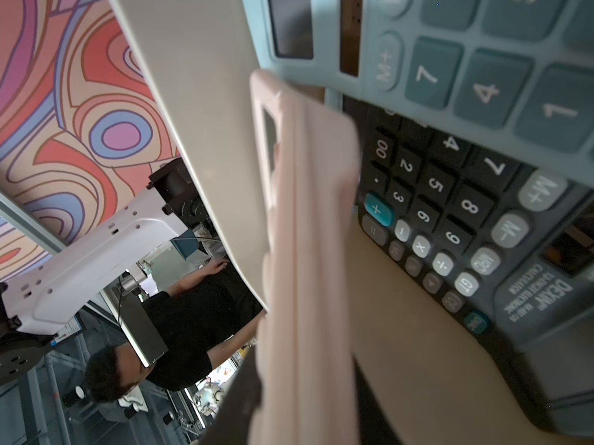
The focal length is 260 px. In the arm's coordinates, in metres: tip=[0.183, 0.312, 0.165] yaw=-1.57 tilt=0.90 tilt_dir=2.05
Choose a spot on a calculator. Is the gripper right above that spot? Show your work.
Calculator: at (512, 88)
Spot straight below the gripper: (436, 225)
Gap right in the picture ≈ 0.003 m
Gap up in the picture ≈ 0.074 m
Picture right, in the arm's axes = (cos(yaw), sin(yaw)) = (cos(-1.57), sin(-1.57)) = (0.001, -1.000)
Picture up, in the arm's axes = (-sin(yaw), cos(yaw)) = (1.000, 0.001)
Move = gap right × picture right + gap up × picture up = 0.003 × (0.001, -1.000) + 0.074 × (1.000, 0.001) = (0.074, -0.003) m
New position = tip + move = (0.183, 0.312) + (0.074, -0.003) = (0.257, 0.309) m
Distance to move = √(0.074² + (-0.003)²) = 0.074 m
Lined up (within 0.02 m)? 0.074 ≥ 0.02, so no
